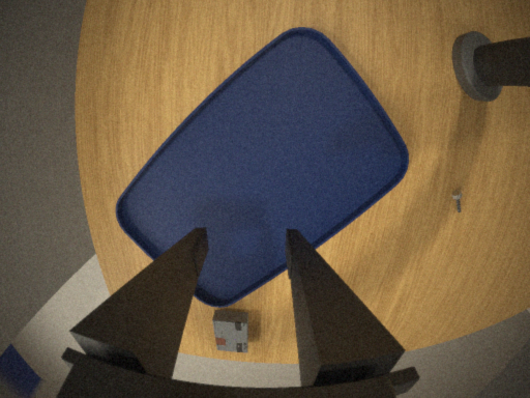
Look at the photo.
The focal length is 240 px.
How much do the fingers need to go left or right to get in line with the bolt? Use centimeters. A rough figure will do. Answer in JSON. Positive means left. Answer: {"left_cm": -25}
Is the spot at <156, 126> positioned less than 32 cm from the arm's fingertips? Answer in JSON. Answer: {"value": true}
Which one is closer to the fingertips here, the tray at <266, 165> or the spot at <308, 8>? Answer in JSON. Answer: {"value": "tray"}
Move the jaws to point at the box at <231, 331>: how far each way? Use centimeters. A rough figure will do. Answer in JSON. Positive means left and up. Answer: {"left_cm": 3, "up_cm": -20}
Sideways adjustment for the spot at <144, 230>? Use centimeters. A rough figure will do. Answer in JSON. Count left as positive. Answer: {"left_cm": 13}
